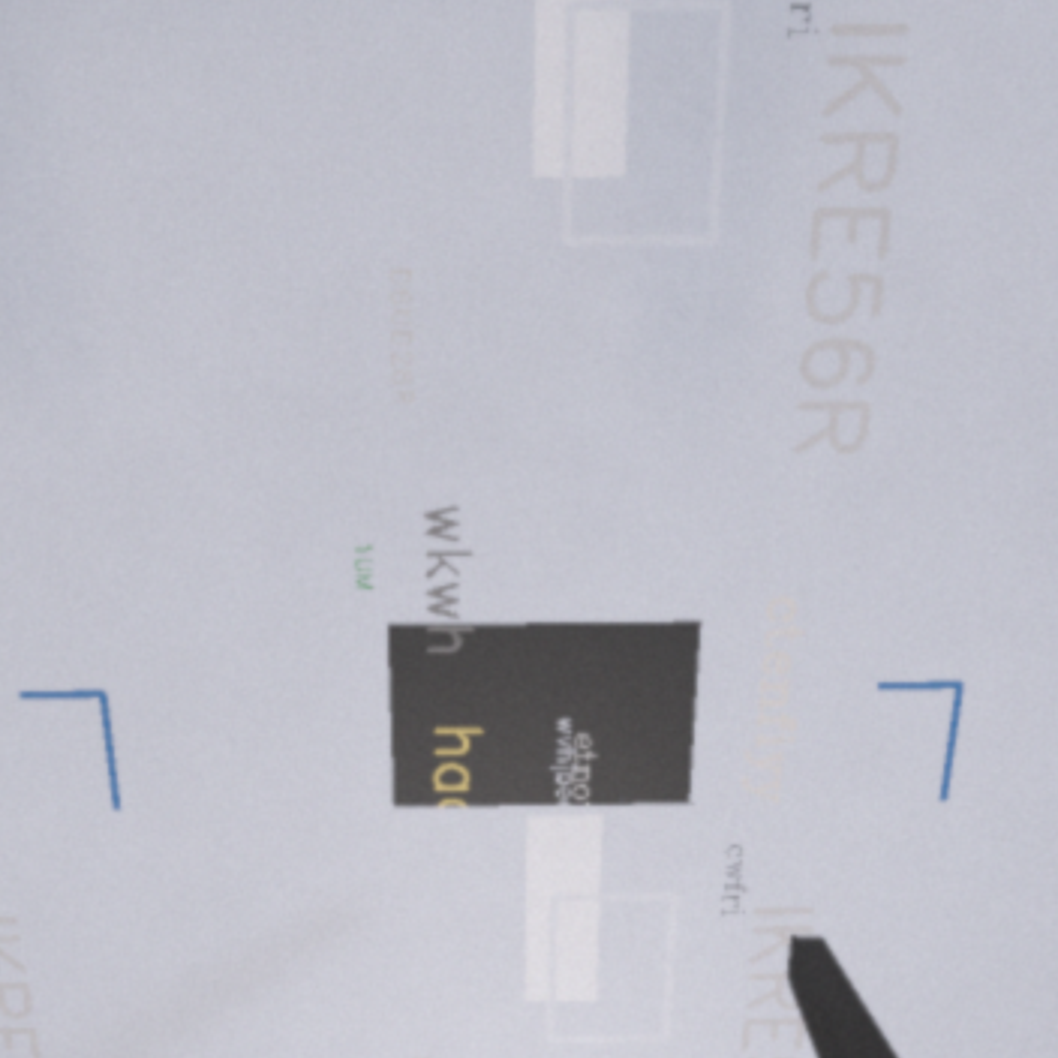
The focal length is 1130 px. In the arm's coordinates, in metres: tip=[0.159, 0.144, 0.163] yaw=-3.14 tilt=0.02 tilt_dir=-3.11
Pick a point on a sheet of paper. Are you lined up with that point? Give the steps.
Sheet of paper: pixel (491, 515)
Spot straight below the gripper: (412, 708)
Offset right in the picture: about 0.013 m
Offset up in the picture: about 0.033 m
Picture right, in the arm's axes = (cos(yaw), sin(yaw)) = (cos(-3.14), sin(-3.14)) = (-1.000, -0.002)
Picture up, in the arm's axes = (-sin(yaw), cos(yaw)) = (0.002, -1.000)
Move = offset right * picture right + offset up * picture up = 0.013 * (-1.000, -0.002) + 0.033 * (0.002, -1.000) = (-0.013, -0.033) m
Target = tip + move = (0.159, 0.144) + (-0.013, -0.033) = (0.146, 0.111) m
Length of the move = sqrt((-0.013)^2 + (-0.033)^2) = 0.035 m
Lined up (within 0.02 m)? 0.035 >= 0.02, so no
